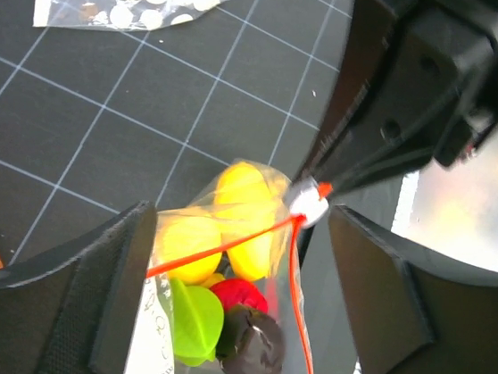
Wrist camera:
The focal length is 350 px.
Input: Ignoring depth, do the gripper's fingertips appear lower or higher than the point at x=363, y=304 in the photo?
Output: higher
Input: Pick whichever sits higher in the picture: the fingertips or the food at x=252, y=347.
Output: the fingertips
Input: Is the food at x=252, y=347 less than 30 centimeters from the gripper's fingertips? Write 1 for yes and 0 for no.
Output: 1
